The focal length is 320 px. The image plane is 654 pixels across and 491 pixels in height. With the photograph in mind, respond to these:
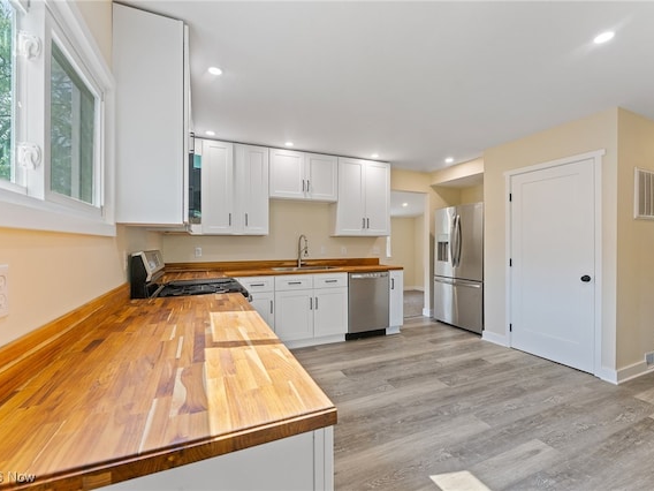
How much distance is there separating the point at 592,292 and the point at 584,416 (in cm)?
125

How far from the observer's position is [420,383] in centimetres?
278

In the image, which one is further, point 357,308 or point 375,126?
point 357,308

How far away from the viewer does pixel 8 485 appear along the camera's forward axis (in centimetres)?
50

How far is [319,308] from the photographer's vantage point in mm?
3956

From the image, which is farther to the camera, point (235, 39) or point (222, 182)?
point (222, 182)

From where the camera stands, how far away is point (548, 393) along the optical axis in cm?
256

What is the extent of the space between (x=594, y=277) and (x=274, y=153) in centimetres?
369

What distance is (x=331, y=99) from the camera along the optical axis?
2.76m

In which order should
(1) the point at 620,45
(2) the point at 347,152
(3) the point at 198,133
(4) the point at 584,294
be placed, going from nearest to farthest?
(1) the point at 620,45
(4) the point at 584,294
(3) the point at 198,133
(2) the point at 347,152

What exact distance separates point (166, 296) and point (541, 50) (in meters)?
2.92

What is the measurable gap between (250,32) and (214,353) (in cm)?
183

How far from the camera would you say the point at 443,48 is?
6.57 feet

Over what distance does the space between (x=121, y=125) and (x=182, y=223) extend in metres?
0.58

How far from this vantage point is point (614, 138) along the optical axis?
2.75m

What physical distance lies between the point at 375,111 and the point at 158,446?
299 cm

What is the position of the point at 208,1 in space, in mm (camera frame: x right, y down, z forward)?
(-609, -1266, 1696)

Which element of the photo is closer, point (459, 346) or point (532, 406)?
point (532, 406)

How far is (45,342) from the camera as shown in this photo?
101 cm

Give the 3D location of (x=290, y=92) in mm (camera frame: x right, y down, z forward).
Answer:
(-292, -1254, 2653)

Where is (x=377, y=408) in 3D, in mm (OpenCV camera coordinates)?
(377, 1212, 2373)

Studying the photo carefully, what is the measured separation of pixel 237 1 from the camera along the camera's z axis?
66.4 inches

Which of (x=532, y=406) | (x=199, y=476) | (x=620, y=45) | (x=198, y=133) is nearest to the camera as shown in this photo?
(x=199, y=476)
